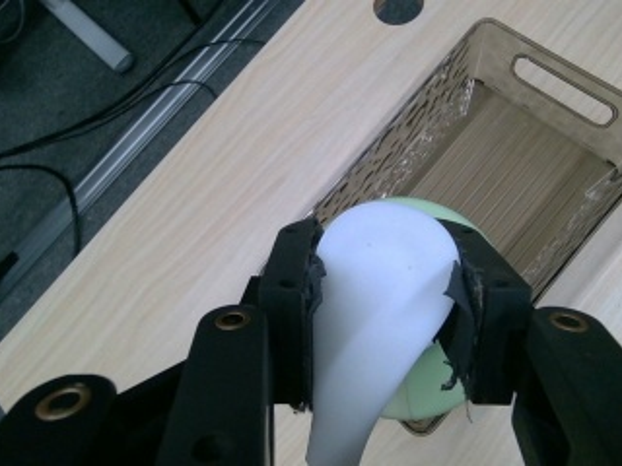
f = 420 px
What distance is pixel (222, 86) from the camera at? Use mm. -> 1216mm.
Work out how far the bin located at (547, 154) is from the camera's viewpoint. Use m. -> 0.344m.
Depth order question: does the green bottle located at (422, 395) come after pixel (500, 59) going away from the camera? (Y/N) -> N.
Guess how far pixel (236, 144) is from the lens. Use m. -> 0.422m.
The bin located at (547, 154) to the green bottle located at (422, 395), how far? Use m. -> 0.296m.
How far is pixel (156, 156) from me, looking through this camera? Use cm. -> 122.1cm.
